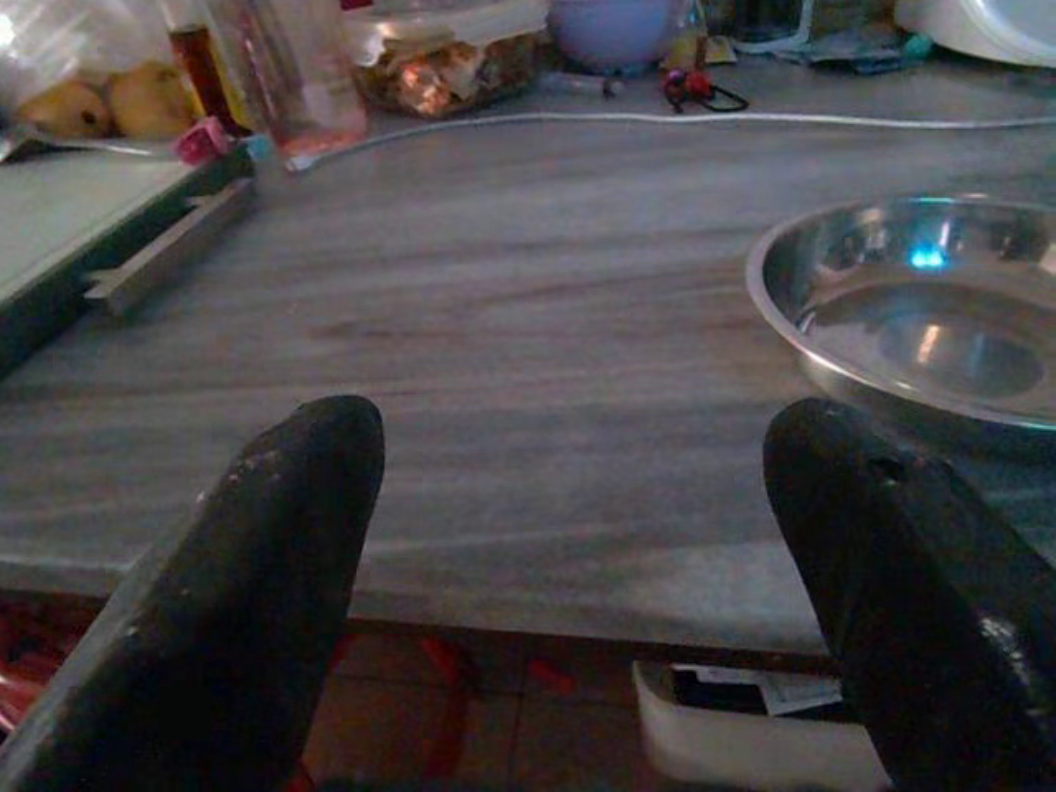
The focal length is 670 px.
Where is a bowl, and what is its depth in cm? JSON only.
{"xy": [606, 33], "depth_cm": 54.3}
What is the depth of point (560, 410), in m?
0.22
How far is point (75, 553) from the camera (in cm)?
19.2
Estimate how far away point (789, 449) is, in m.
0.10
